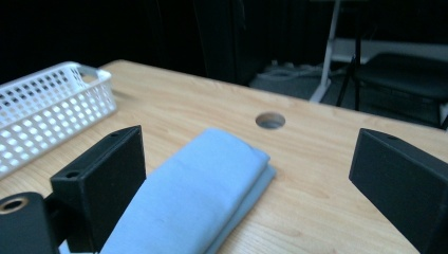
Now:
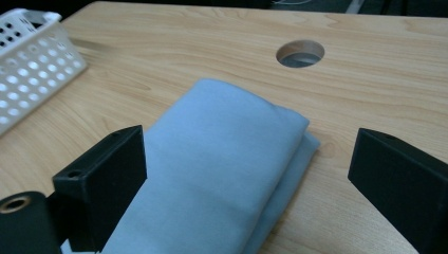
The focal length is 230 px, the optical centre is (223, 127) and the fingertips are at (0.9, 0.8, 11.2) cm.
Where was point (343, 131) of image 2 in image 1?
[291, 169]
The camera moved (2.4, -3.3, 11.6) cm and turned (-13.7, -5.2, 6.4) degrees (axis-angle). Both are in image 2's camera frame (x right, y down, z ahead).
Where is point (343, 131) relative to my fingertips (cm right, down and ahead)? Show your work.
In image 1: (291, 169)
Lens distortion: small
Corrected for the turn = (291, 169) rotated by (13.7, 5.2, -6.4) degrees = (315, 105)
Parallax in x = 315 - 343 = -28 px
Pixels from centre = 315 - 223 = 92 px
Depth = (focal length * move right - pixels from centre * move ahead) / parallax = (230 * 2.4 - 92 * 11.6) / (-28) = (552 - 1067.2) / (-28) = -515.2 / (-28) = 18.4 cm
Right of the camera = (x - centre x) * depth / focal length = (343 - 223) * 18.4 / 230 = 9.6 cm
Down from the camera = (y - centre y) * depth / focal length = (131 - 127) * 18.4 / 230 = 0.3 cm
From the fingertips = (right, down, depth) - fingertips = (9.6, 0.3, 18.4) - (0.9, 0.8, 11.2) = (8.7, -0.5, 7.2) cm
Is that point where the fingertips would close? no
